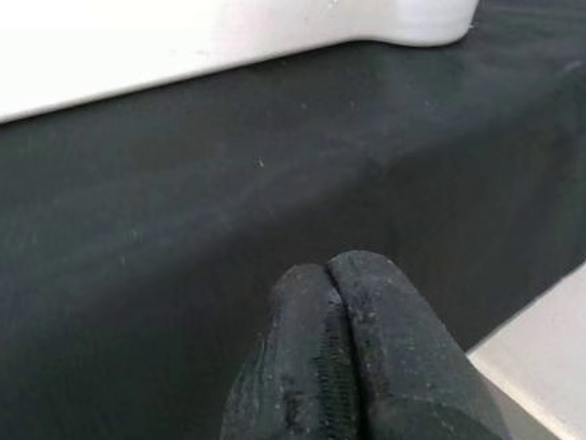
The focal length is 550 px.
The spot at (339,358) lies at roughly 2.7 inches from the camera.
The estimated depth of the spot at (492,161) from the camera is 9.1 inches.
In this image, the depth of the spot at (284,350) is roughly 2.7 inches.
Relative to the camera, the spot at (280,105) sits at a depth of 8.4 inches.
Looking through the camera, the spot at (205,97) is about 8.4 inches away.
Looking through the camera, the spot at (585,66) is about 10.1 inches away.
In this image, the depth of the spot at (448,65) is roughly 9.9 inches.
